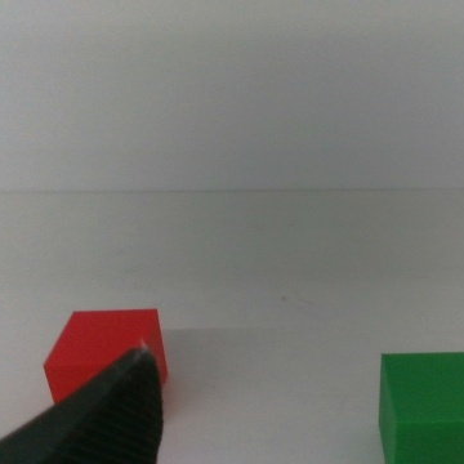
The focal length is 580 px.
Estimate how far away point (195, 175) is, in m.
0.65
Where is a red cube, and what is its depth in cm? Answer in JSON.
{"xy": [103, 333], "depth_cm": 33.8}
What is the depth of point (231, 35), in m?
0.58
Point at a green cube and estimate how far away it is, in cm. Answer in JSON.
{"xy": [438, 410], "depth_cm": 27.4}
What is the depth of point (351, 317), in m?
0.43
